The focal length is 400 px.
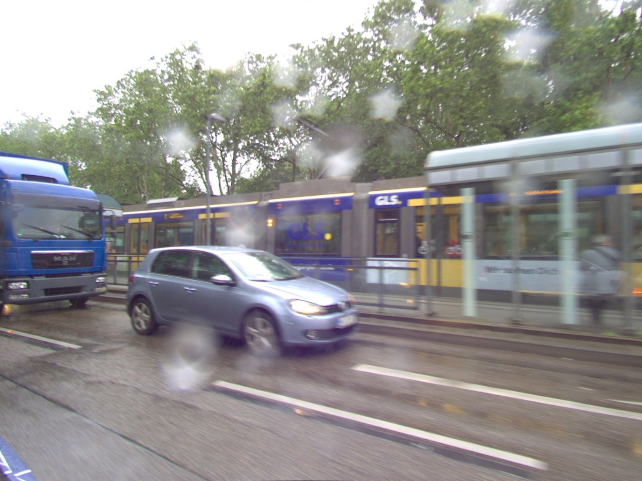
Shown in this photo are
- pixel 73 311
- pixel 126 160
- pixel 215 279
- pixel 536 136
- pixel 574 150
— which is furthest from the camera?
pixel 126 160

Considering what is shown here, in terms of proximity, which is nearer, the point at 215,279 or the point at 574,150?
the point at 215,279

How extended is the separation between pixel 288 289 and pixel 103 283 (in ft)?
21.6

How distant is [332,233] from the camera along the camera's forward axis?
11.2 m

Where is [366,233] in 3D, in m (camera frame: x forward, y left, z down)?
(10.77, -1.21, -0.18)

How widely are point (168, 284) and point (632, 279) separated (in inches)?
262

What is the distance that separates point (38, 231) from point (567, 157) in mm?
11775

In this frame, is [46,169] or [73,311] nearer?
[73,311]

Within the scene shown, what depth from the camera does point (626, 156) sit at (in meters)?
5.61

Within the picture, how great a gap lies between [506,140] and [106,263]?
9291 mm

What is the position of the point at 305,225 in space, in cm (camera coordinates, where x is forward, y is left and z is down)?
(1170, 47, -44)

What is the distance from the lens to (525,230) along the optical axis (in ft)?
20.3

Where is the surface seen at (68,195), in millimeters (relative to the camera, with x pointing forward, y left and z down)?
(9332, 6025, -1055)

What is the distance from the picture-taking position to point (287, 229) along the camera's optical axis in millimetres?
12000

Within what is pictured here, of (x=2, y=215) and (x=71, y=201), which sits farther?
(x=71, y=201)

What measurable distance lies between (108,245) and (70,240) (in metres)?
0.88

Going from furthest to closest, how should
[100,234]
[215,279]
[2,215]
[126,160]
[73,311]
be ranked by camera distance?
[126,160] → [100,234] → [73,311] → [2,215] → [215,279]

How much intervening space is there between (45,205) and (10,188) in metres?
0.72

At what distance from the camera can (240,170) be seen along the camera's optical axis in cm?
4288

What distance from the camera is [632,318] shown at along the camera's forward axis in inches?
260

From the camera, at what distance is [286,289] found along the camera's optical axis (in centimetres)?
539

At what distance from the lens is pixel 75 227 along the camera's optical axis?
35.0 ft

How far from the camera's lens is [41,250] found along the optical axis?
28.2 feet
